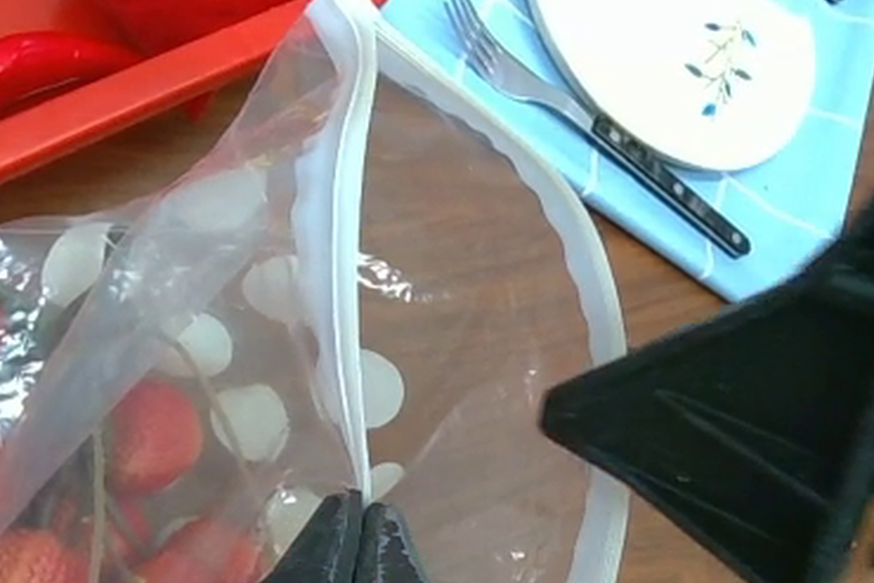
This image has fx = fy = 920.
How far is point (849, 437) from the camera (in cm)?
17.3
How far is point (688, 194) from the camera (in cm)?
48.0
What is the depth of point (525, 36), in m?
0.457
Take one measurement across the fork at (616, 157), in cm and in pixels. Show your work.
Physical size ≈ 19.4 cm
Edges: (447, 8), (723, 252)
Size in pixels = √((723 − 447)² + (252 − 8)²) = 368 px
